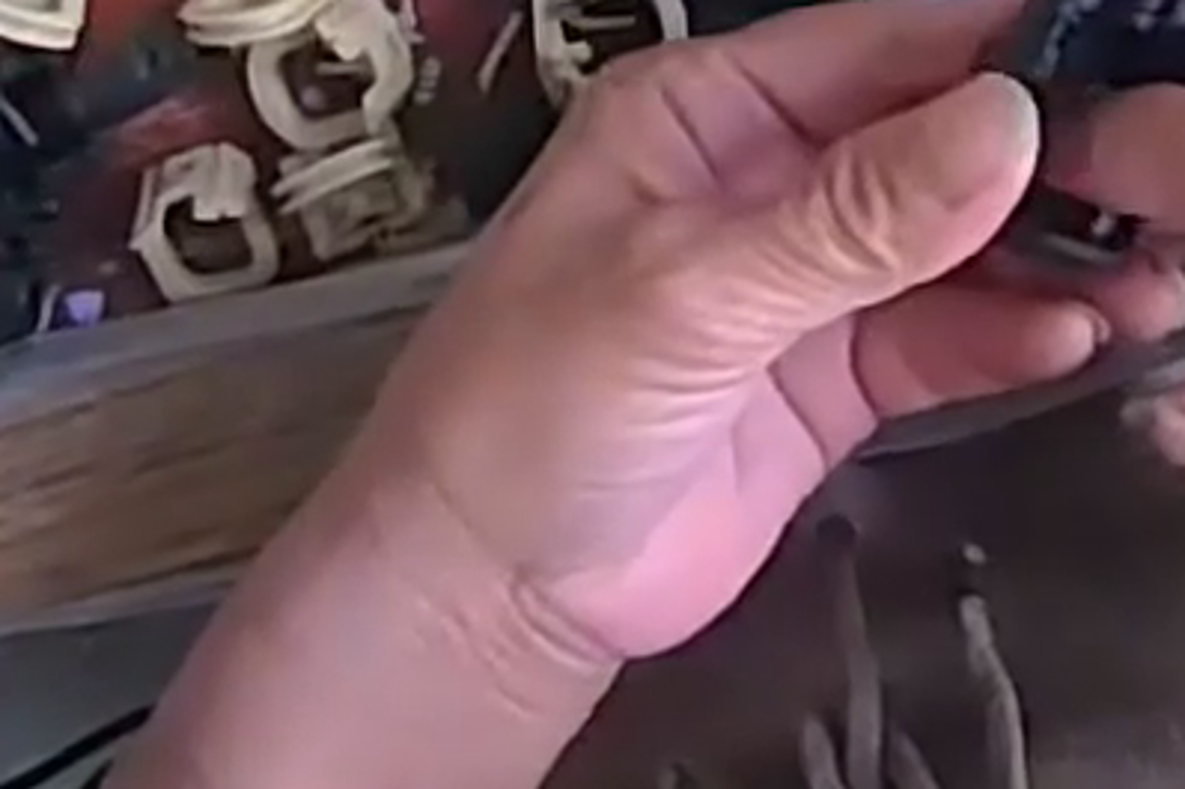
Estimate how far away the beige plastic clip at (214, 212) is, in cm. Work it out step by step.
Edge pixels: (177, 151), (223, 295)
Physical size ≈ 2.5 cm
Size in the image = √((223 - 177)² + (295 - 151)²) = 151 px
Focal length ≈ 1940 px
Distance = focal length × physical size / size in the image = 1940 × 2.5 / 151 = 32.1 cm
